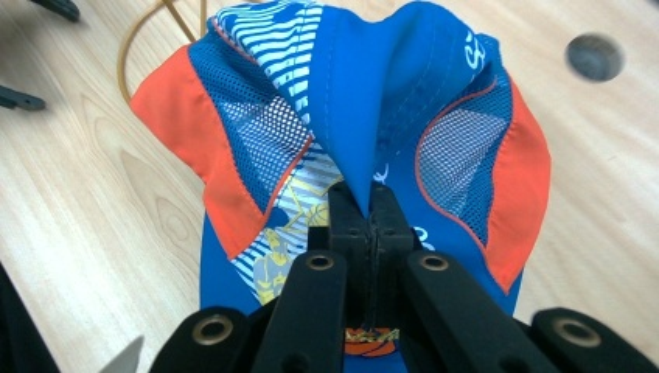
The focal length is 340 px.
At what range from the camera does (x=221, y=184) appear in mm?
143

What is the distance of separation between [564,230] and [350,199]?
0.801 ft

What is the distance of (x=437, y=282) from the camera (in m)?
0.065

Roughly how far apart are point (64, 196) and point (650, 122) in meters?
0.505

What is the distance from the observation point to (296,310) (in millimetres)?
57

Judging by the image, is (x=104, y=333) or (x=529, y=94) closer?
(x=104, y=333)

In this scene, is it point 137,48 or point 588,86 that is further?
point 137,48

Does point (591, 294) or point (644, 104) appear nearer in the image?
point (591, 294)

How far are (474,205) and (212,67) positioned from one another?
0.121 meters

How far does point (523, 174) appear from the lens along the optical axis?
144mm

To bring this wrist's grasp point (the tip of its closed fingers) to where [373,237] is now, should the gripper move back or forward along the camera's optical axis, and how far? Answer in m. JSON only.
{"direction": "back", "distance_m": 0.029}

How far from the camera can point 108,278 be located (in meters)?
0.271

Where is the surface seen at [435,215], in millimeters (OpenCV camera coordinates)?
(44, 12, 139)

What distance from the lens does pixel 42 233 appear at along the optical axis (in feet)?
0.922

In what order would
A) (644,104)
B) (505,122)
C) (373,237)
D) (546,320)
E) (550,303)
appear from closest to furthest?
(546,320)
(373,237)
(505,122)
(550,303)
(644,104)

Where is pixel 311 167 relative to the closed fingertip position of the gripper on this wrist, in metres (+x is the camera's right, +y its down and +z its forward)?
(-0.016, -0.014, 0.019)

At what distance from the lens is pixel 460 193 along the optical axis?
0.141 metres

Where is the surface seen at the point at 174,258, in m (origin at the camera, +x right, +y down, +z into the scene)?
(-0.125, 0.059, 0.273)

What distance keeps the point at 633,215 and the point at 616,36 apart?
0.166 metres

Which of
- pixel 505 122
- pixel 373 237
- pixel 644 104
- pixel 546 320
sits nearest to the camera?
pixel 546 320

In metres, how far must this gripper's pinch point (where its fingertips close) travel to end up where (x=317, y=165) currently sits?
0.027

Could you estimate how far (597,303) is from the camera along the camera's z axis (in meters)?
0.253

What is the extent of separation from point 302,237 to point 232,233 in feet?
0.114

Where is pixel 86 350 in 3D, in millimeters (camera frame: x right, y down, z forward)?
(-187, 127, 258)

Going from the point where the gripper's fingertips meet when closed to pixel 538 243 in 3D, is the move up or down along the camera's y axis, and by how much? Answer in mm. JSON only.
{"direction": "down", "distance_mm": 39}

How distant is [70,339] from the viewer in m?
0.261

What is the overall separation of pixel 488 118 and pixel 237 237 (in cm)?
11.7
